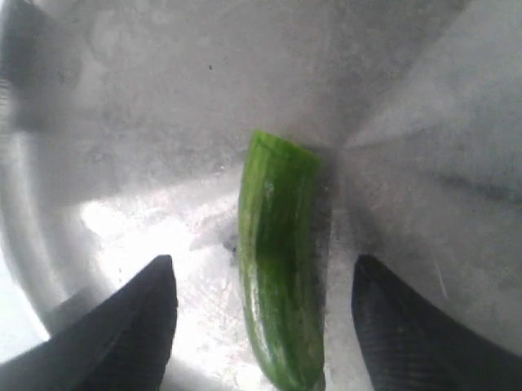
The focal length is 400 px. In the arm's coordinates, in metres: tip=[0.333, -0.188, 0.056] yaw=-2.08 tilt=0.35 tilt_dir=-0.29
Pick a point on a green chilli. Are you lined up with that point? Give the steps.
Green chilli: pixel (280, 261)
Going straight down, the gripper lands at: (266, 281)
Offset right in the picture ≈ 0.005 m
Offset up in the picture ≈ 0.006 m
Picture right, in the arm's axes = (cos(yaw), sin(yaw)) = (cos(-2.08), sin(-2.08)) = (-0.487, -0.873)
Picture up, in the arm's axes = (-sin(yaw), cos(yaw)) = (0.873, -0.487)
Move = offset right × picture right + offset up × picture up = 0.005 × (-0.487, -0.873) + 0.006 × (0.873, -0.487) = (0.003, -0.007) m
New position = tip + move = (0.333, -0.188) + (0.003, -0.007) = (0.336, -0.195) m
Length of the move = √(0.003² + (-0.007)²) = 0.008 m
Lined up (within 0.02 m)? 0.008 < 0.02, so yes
